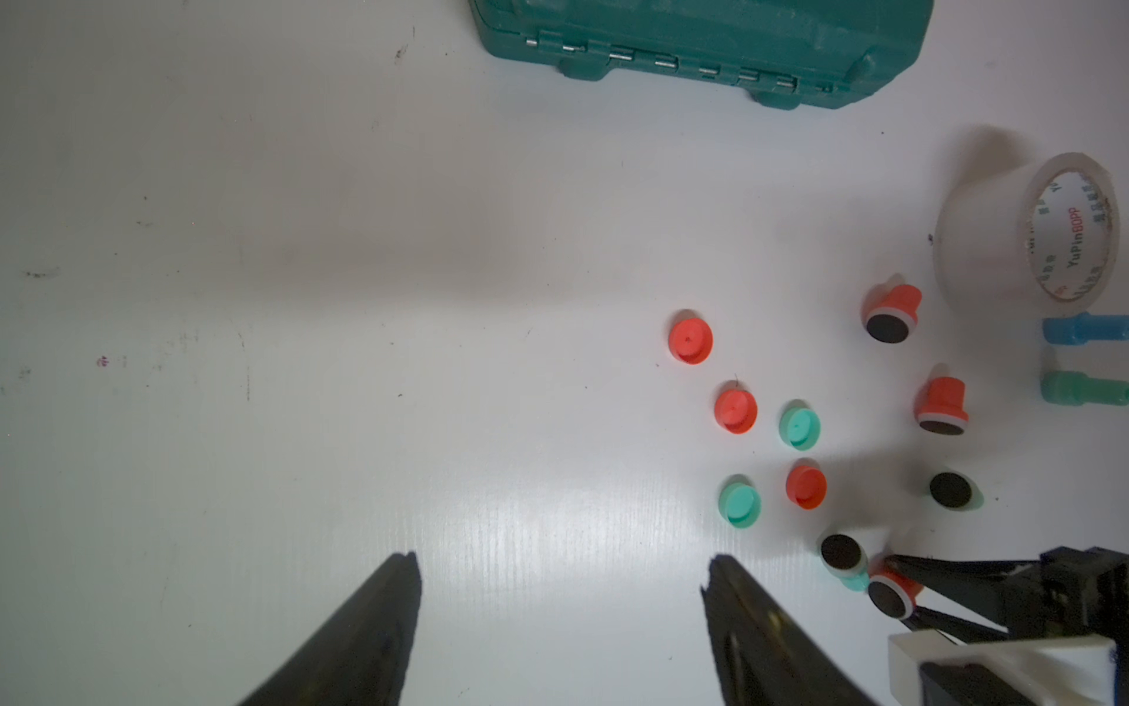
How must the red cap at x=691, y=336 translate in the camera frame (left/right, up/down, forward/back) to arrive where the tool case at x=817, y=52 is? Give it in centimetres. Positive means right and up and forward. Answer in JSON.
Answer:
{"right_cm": 5.2, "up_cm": 13.6, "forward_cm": -4.0}
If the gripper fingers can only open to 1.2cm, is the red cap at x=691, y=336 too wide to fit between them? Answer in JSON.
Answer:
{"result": true}
